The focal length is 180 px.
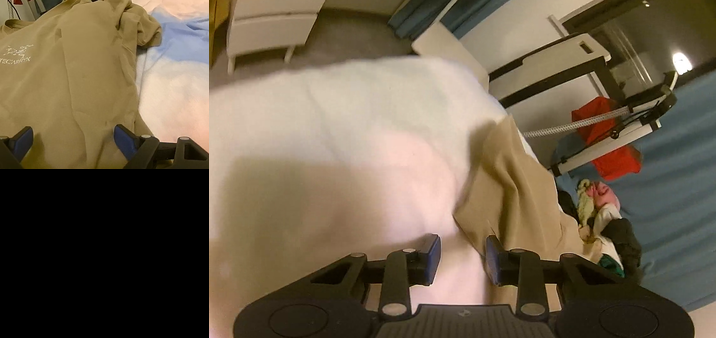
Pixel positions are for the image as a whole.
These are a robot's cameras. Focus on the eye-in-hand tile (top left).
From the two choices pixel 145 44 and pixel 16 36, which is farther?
pixel 16 36

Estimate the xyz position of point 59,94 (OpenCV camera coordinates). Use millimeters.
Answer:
(-49, 11, 186)

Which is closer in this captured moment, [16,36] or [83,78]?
[83,78]

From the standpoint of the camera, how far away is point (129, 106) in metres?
0.169

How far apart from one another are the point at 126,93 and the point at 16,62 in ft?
0.576

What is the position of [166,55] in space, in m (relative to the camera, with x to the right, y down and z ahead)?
(0.082, -0.038, 0.219)

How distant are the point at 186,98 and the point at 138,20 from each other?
13.3cm

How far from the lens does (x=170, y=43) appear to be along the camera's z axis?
0.772 ft

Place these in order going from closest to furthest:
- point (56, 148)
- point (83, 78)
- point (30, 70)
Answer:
point (56, 148), point (83, 78), point (30, 70)

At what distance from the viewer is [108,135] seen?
0.476ft

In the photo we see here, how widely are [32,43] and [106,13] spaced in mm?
138

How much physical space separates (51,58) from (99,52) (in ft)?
0.221

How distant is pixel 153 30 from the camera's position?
23.2 centimetres

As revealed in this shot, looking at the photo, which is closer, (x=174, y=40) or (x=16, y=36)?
(x=174, y=40)

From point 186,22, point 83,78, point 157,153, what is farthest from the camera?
point 186,22

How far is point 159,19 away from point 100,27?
114 millimetres

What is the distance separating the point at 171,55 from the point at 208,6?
21.0 cm

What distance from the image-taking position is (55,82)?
20.1 cm

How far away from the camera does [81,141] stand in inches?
5.66

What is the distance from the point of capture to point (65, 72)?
21.1 cm

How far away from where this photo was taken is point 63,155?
133 millimetres

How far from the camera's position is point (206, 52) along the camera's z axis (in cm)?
20.6

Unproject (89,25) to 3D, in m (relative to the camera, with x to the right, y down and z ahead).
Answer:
(-0.022, -0.097, 0.273)
